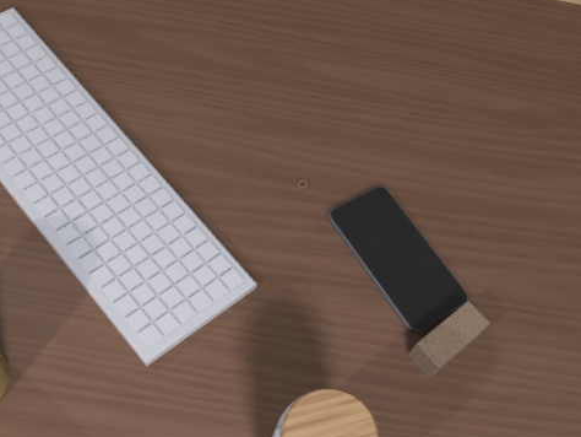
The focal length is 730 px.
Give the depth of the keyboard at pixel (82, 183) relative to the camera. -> 73.9 centimetres.
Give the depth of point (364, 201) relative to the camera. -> 78.0 centimetres.
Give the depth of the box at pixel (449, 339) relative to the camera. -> 68.2 centimetres.
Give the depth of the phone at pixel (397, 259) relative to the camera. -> 74.9 centimetres.
